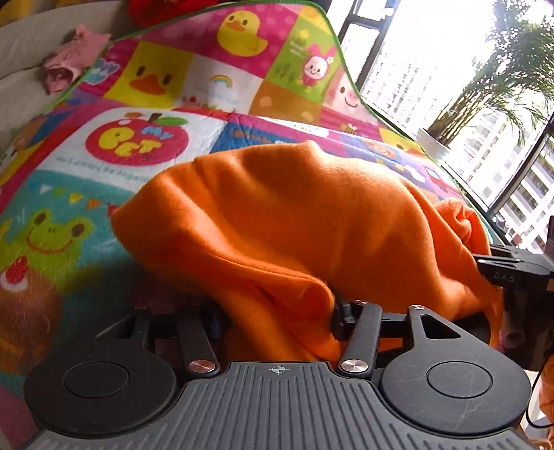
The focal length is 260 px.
Query: The spot at (x=220, y=65) and the spot at (x=363, y=149): which is further from the camera? Answer in a sentence.
Result: The spot at (x=220, y=65), it's more distant.
Query: The spot at (x=313, y=224) — depth? A rough figure will do. Tell me briefly.
Result: About 137 millimetres from the camera.
Query: Work out how far the play mat at (x=103, y=193) is from the camera's viewpoint. A rough figure will do. Answer in a sentence.
Result: The camera is 195 millimetres from the play mat at (x=103, y=193).
